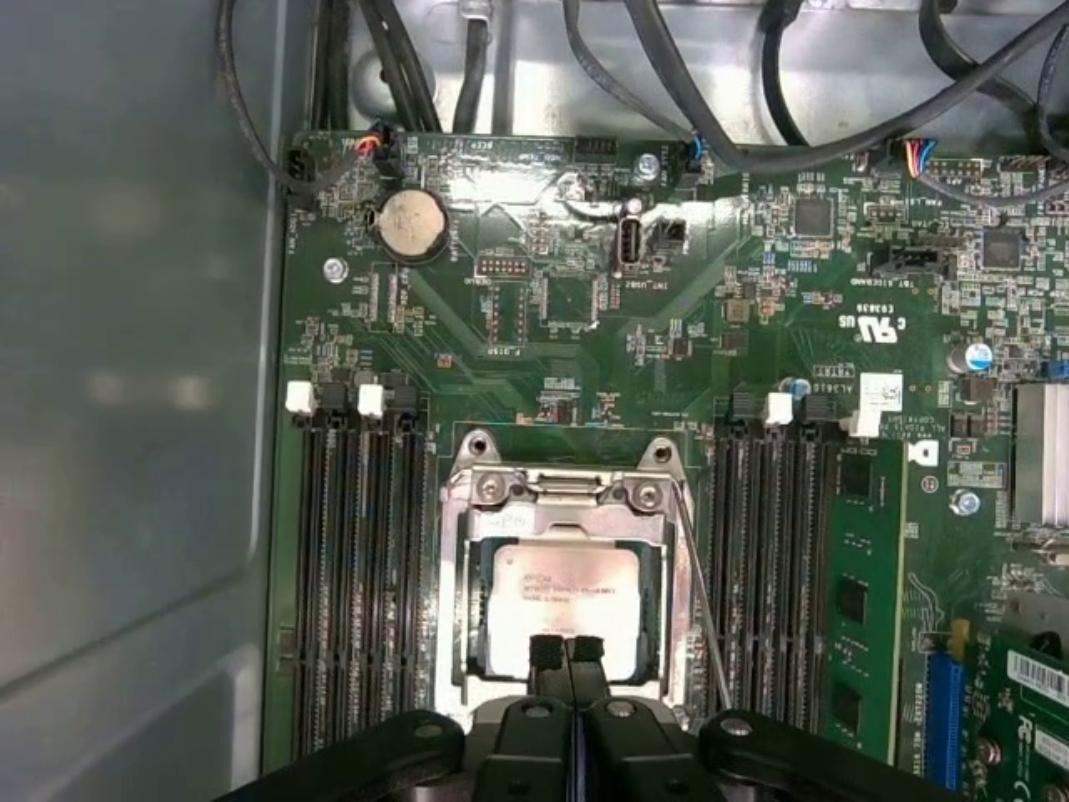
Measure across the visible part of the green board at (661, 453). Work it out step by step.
Real span ≈ 22.3 cm
Edges: (277, 451), (1011, 455)
Span in pixels = sqrt((1011 - 277)^2 + (455 - 451)^2) = 734 px
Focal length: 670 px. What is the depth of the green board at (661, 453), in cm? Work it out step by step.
Depth = focal length * real span / span in pixels = 670 * 22.3 / 734 = 20.4 cm
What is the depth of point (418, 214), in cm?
19.8
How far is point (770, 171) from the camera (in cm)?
19.4
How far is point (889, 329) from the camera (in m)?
0.20
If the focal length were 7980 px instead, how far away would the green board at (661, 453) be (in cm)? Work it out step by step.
Depth = focal length * real span / span in pixels = 7980 * 22.3 / 734 = 242.4 cm
